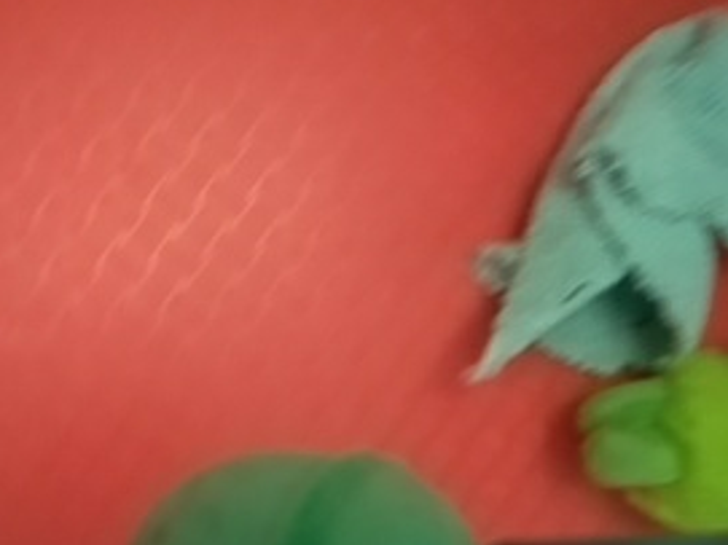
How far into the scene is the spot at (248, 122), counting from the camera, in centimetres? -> The depth is 19.5 centimetres.
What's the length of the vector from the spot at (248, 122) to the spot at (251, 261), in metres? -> Approximately 0.030 metres.
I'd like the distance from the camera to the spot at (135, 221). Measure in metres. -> The depth is 0.188 metres.
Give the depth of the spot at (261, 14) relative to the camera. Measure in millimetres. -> I'd say 197 millimetres.
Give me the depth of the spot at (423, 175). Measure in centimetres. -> That's 20.5 centimetres.
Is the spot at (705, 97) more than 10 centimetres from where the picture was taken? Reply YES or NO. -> YES.
